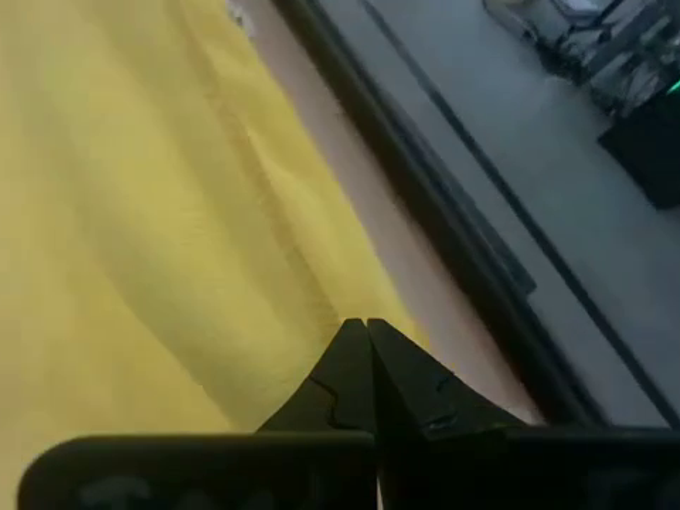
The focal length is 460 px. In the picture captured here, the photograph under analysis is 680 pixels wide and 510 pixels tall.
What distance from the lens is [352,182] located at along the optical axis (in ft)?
0.875

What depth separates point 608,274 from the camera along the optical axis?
177.9cm

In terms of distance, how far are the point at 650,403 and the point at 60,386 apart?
1832mm

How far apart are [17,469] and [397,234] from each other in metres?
0.199

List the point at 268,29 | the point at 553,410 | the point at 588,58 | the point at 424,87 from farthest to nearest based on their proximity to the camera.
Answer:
1. the point at 588,58
2. the point at 424,87
3. the point at 268,29
4. the point at 553,410

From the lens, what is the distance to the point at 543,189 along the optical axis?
1879mm

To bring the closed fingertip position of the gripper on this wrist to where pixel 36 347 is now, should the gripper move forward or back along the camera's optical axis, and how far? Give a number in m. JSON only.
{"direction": "forward", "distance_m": 0.048}

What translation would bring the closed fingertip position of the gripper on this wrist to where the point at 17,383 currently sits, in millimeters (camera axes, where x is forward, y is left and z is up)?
(41, 115, -25)

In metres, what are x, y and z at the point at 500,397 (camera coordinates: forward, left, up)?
(0.239, -0.082, -0.073)

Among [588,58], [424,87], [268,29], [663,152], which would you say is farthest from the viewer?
[588,58]

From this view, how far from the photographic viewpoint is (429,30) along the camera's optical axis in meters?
2.113

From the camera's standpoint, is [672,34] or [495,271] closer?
[495,271]

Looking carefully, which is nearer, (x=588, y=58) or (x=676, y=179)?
(x=676, y=179)

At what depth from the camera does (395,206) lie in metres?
0.274

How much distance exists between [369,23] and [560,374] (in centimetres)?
199.5

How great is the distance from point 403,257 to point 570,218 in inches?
71.93

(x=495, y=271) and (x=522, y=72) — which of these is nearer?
(x=495, y=271)

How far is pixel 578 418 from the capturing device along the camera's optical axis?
235 millimetres

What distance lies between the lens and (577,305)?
1.629 metres

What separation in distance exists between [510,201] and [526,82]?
0.835 m

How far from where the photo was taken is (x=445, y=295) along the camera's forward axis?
10.10 inches

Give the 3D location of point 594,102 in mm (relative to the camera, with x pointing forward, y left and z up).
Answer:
(2430, -1310, 787)

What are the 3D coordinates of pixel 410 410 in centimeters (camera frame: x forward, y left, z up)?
(6.8, -1.0, -2.3)

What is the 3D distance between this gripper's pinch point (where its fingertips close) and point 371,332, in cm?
1.3

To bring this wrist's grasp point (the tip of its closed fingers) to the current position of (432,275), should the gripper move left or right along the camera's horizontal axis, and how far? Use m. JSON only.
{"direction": "right", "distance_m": 0.046}

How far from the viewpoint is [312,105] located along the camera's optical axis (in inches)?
11.20

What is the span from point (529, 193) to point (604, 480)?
1.952 metres
